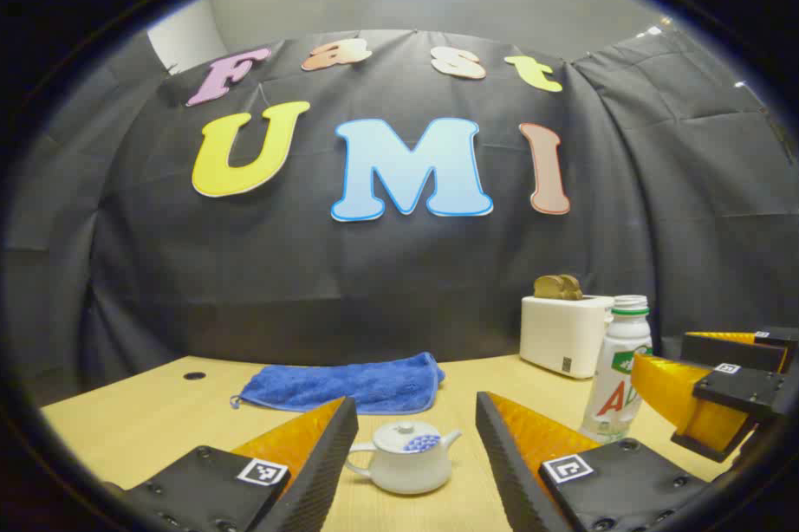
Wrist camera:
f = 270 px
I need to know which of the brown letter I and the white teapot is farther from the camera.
The brown letter I is deeper.
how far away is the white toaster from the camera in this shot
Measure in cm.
I'd estimate 44.7cm.
